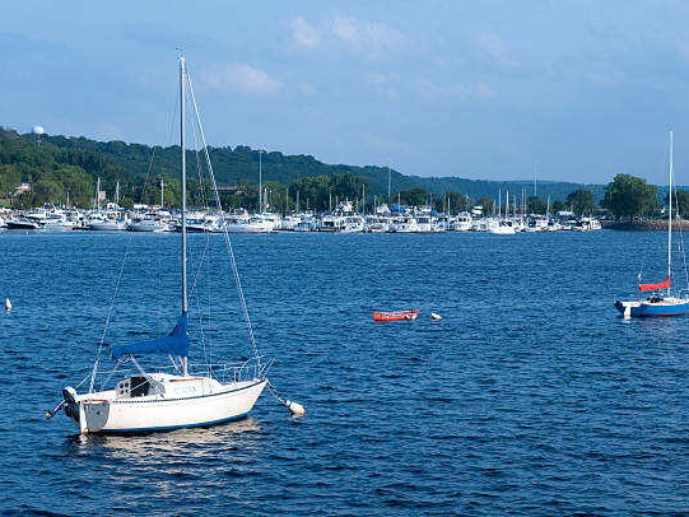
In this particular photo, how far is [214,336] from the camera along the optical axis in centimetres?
7459

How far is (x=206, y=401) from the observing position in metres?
43.9

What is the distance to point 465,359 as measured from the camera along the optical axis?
64162mm

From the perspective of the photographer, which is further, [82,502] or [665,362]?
[665,362]

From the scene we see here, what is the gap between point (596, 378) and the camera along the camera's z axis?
57426mm

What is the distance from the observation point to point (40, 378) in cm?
5652

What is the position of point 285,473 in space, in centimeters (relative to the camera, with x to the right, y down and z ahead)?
(-251, 921, 3912)

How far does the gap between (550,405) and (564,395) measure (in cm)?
290

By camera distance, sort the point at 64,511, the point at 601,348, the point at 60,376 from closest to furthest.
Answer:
the point at 64,511 < the point at 60,376 < the point at 601,348

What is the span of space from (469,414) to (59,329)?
140ft

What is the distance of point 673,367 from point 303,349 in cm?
2627

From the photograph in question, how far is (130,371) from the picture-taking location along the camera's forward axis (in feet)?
186

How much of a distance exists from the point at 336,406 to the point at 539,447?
12.3 meters

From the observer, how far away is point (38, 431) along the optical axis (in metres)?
44.9

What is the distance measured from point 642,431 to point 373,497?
16204mm

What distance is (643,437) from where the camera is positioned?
43764 millimetres

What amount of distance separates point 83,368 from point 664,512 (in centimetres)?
3877

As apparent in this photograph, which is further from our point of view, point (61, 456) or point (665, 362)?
point (665, 362)

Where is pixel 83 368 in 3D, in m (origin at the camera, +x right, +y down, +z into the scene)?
(-17.00, 7.18, 59.61)

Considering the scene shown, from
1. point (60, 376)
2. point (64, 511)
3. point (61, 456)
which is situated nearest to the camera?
point (64, 511)

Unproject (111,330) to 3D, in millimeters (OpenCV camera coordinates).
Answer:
(-19743, 6101, 77513)

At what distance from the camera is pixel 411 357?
65.0m
